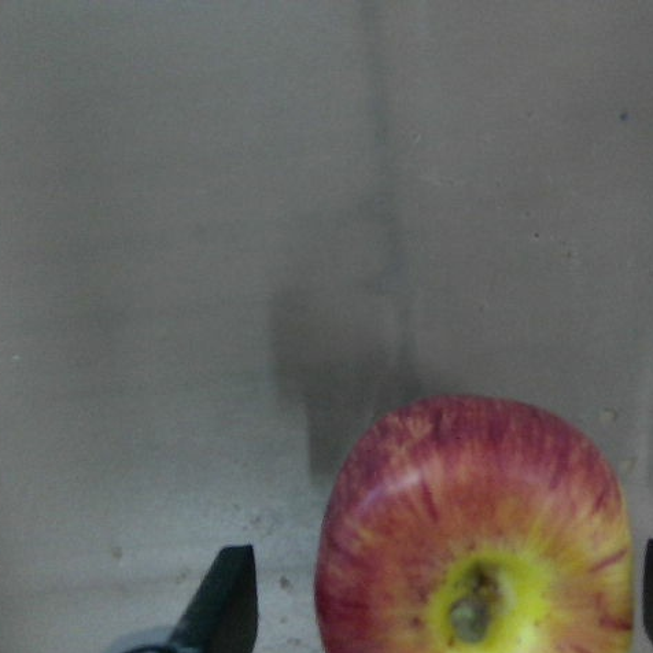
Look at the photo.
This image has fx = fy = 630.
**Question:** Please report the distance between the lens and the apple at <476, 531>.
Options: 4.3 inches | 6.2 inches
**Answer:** 4.3 inches

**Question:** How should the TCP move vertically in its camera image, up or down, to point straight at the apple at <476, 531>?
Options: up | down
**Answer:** up

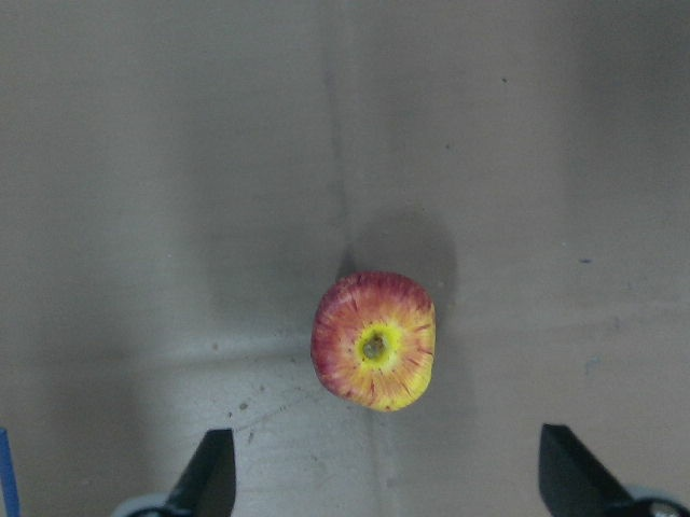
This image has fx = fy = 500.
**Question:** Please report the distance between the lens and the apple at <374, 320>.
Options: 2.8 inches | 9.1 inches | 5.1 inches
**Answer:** 9.1 inches

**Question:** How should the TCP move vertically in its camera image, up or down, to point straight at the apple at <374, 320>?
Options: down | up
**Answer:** up

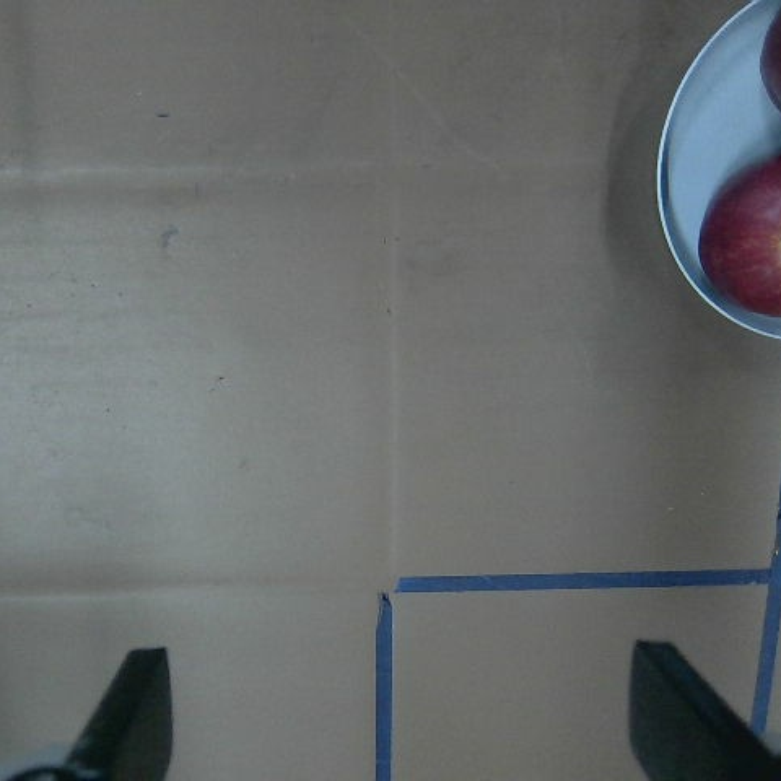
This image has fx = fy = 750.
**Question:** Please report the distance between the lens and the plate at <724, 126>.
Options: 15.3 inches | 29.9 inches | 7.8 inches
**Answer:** 15.3 inches

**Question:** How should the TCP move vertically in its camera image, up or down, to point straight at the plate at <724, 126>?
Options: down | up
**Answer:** up

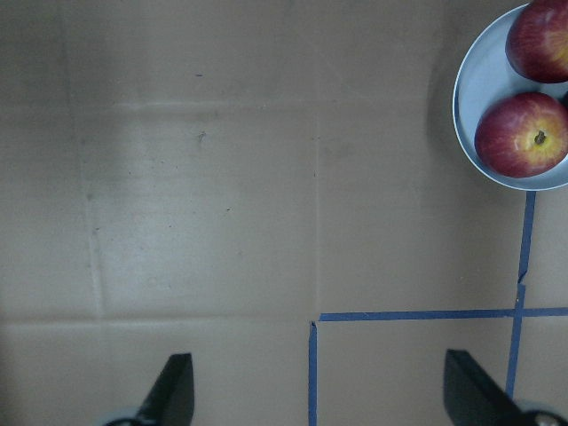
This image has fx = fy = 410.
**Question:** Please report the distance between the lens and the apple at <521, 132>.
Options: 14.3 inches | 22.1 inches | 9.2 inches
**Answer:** 14.3 inches

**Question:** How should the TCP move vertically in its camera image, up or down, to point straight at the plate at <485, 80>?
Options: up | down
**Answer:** up

